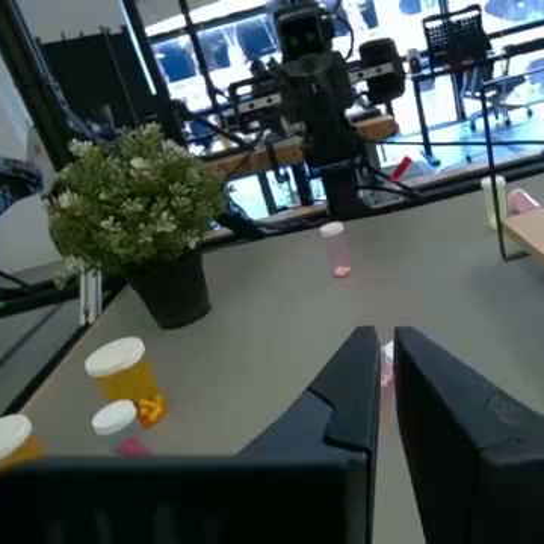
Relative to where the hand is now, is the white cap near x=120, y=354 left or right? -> left
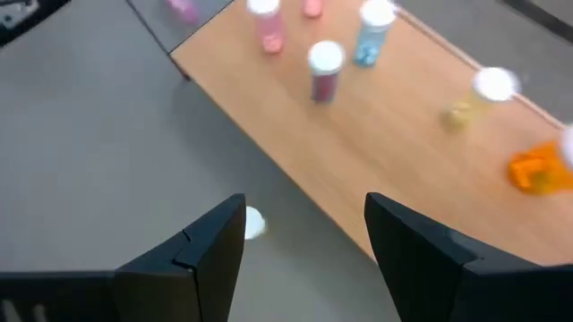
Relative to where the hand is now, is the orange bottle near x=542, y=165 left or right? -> right
